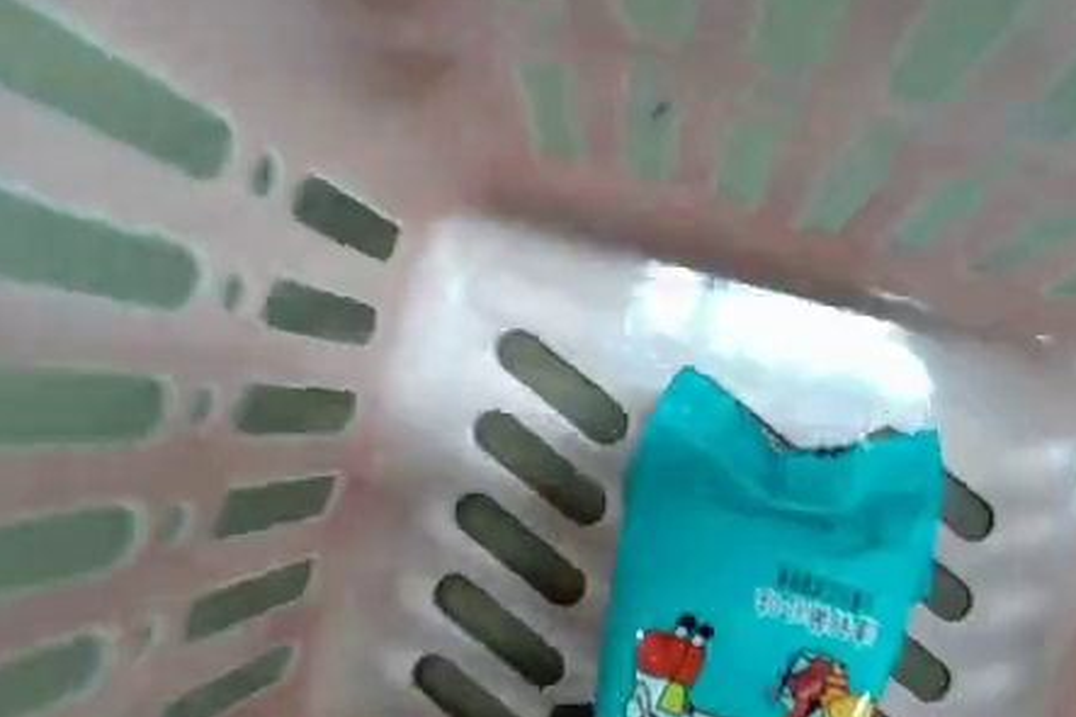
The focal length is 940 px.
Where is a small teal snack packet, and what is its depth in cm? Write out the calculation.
Position in the image: (771, 577)
Endpoints: (617, 557), (902, 630)
Span in the image = √((902 - 617)² + (630 - 557)²) = 294 px
True span ≈ 4.7 cm
Distance = focal length × true span / span in the image = 940 × 4.7 / 294 = 15.0 cm
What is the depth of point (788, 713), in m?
0.146
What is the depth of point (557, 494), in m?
0.203
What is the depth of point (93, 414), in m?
0.107
